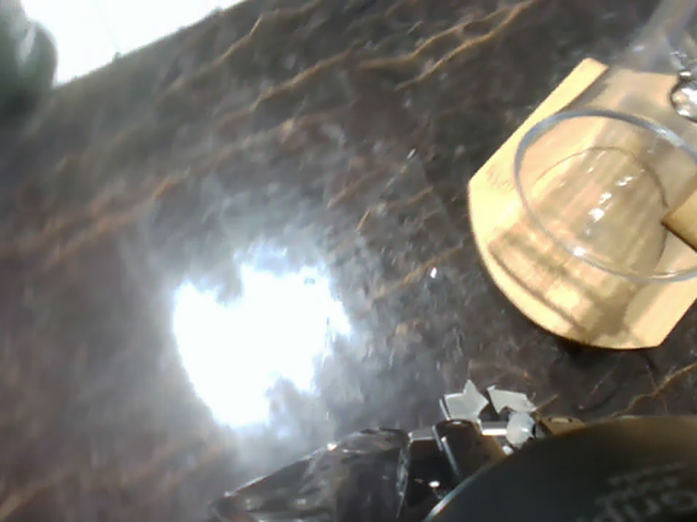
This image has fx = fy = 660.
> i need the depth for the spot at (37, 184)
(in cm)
40.6 centimeters
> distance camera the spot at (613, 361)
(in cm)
39.3 centimeters
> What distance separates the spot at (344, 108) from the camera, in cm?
42.3 centimeters
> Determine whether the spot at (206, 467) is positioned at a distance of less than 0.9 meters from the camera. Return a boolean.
true
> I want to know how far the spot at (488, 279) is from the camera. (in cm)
40.1 centimeters
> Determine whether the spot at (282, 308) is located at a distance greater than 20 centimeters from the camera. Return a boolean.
true
